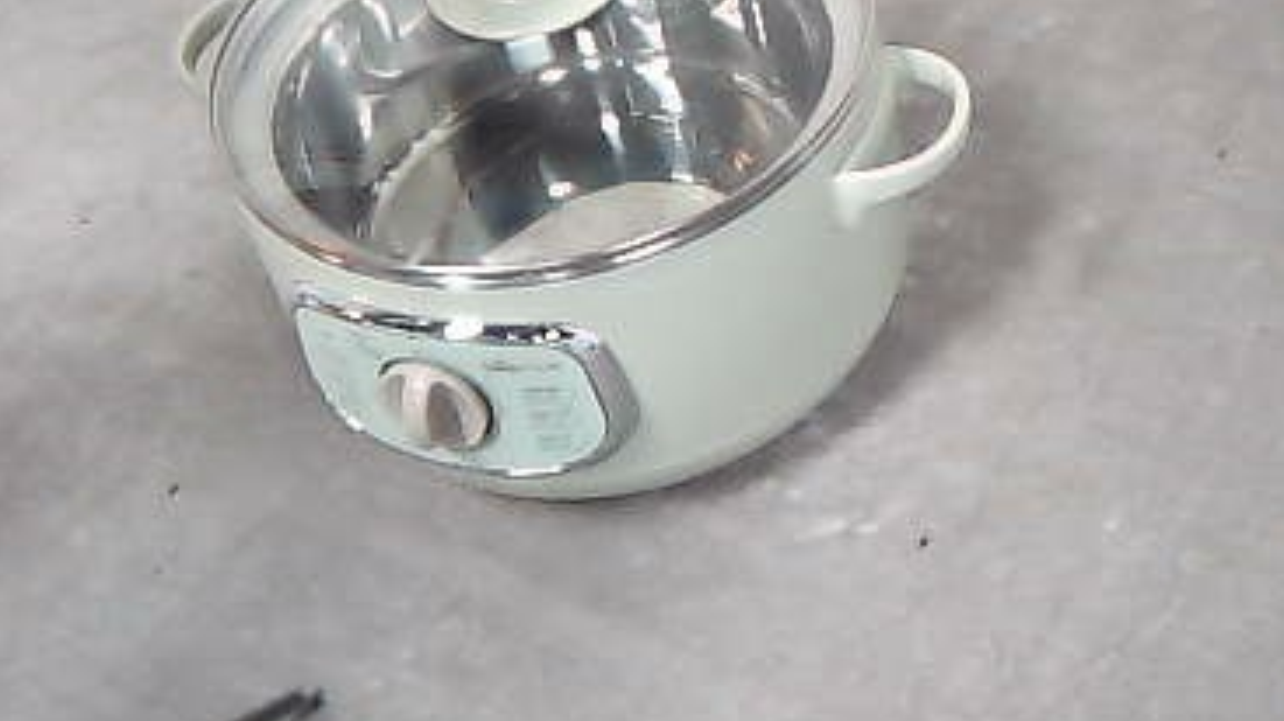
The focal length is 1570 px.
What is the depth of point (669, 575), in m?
0.575
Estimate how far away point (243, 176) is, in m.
0.533
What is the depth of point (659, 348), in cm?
51.7
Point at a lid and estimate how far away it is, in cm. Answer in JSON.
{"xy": [617, 120], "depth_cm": 64.9}
